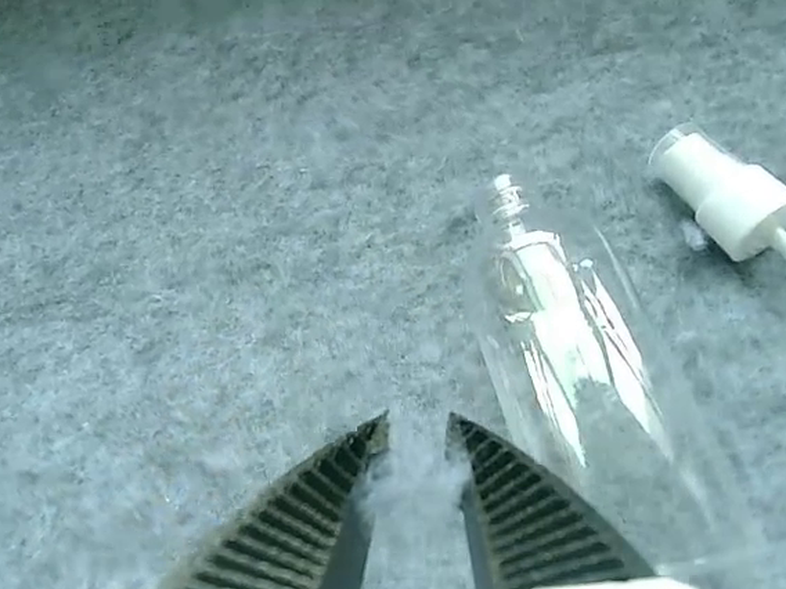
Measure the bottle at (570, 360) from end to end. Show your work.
Actual span ≈ 12.9 cm
Edges: (479, 198), (695, 582)
Span in the image = sqrt((695 - 479)^2 + (582 - 198)^2) = 441 px
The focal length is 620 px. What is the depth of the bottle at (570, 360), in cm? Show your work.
Depth = focal length * actual span / span in the image = 620 * 12.9 / 441 = 18.1 cm
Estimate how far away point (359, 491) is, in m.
0.104
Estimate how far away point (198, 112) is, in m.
0.255
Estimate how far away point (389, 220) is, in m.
0.213
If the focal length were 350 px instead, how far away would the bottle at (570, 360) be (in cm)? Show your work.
Depth = focal length * actual span / span in the image = 350 * 12.9 / 441 = 10.2 cm
